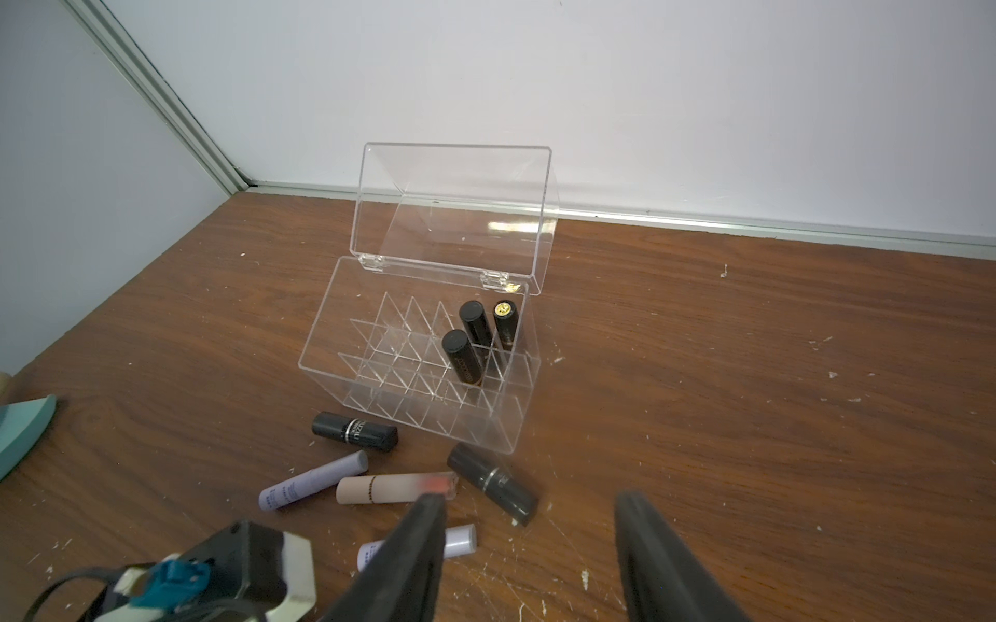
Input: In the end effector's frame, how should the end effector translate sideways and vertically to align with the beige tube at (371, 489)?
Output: Go 115 millimeters to the left and 156 millimeters down.
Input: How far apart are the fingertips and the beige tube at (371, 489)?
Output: 231 millimeters from the fingertips.
